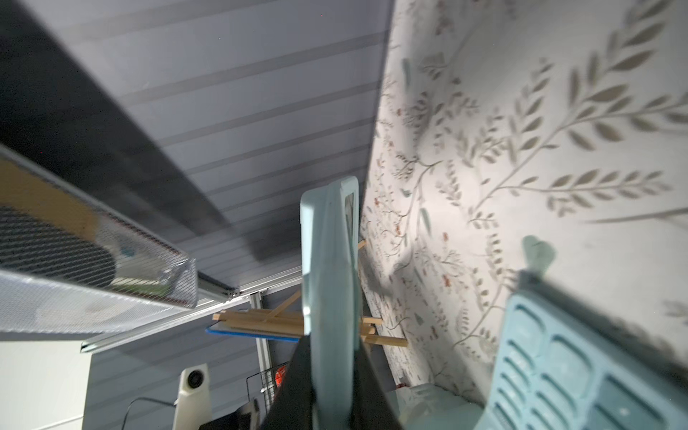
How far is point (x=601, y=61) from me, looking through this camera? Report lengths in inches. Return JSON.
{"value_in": 3.5}
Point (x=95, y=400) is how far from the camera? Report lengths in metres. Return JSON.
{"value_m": 0.764}
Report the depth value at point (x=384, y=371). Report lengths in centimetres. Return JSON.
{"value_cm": 74.7}
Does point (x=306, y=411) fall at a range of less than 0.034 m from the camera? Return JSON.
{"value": false}
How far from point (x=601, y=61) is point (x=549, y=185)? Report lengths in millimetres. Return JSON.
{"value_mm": 51}
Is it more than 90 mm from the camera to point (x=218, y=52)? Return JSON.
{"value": true}
